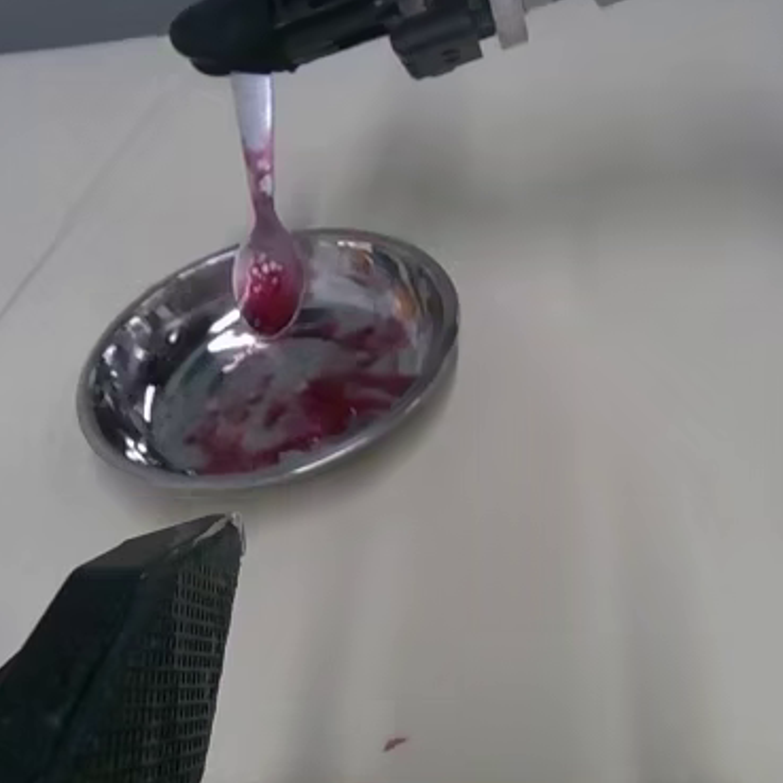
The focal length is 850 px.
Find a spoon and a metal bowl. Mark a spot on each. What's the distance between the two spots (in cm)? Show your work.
Spoon: at (266, 270), depth: about 32.9 cm
Metal bowl: at (192, 399), depth: about 31.9 cm
Difference across the image: about 5.8 cm
Depth difference = 32.9 - 31.9 = 1.0 cm
Straight-line distance = sqrt(difference across the image^2 + depth difference^2) = sqrt(5.8^2 + 1.0^2) = 5.9 cm
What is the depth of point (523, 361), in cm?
31.2
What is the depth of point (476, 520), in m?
0.27
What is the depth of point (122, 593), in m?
0.07
